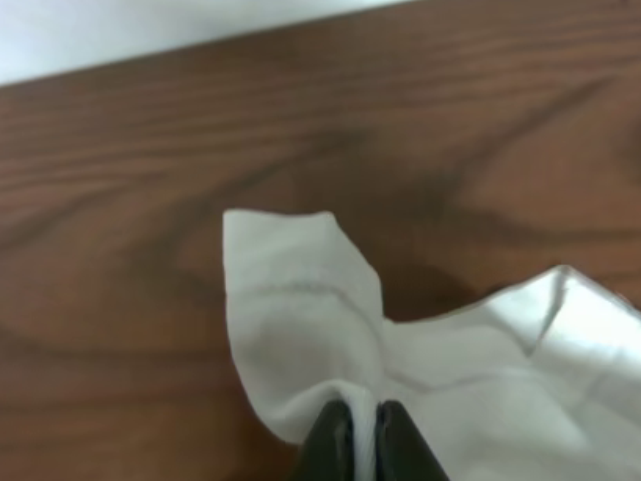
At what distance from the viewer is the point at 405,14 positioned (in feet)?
0.78

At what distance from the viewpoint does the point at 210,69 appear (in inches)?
9.31

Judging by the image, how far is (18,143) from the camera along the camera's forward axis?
0.760 ft

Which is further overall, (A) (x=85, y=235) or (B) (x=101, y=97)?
(B) (x=101, y=97)

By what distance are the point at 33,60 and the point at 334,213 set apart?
0.15m

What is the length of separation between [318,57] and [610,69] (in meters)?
0.13

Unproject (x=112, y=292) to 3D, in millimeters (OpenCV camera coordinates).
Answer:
(-80, 20, 203)

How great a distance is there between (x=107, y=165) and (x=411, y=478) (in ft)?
0.65

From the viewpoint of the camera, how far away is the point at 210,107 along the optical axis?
0.751ft

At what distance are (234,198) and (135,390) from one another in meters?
0.08

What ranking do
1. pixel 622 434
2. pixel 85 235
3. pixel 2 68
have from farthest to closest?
pixel 2 68 > pixel 85 235 > pixel 622 434

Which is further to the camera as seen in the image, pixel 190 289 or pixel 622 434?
pixel 190 289

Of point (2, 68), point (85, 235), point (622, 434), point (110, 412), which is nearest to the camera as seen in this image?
point (622, 434)

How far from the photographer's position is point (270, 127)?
222 mm

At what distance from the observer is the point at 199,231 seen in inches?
8.19

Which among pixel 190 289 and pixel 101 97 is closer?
pixel 190 289

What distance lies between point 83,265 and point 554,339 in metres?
0.18

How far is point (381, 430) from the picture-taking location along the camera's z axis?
81mm

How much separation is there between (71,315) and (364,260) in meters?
0.11

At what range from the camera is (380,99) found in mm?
222

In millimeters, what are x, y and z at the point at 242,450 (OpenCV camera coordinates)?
(-27, 72, 177)

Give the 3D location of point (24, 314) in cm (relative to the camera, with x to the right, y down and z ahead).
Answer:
(-11.2, 2.8, 20.3)

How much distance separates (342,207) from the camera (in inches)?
8.07
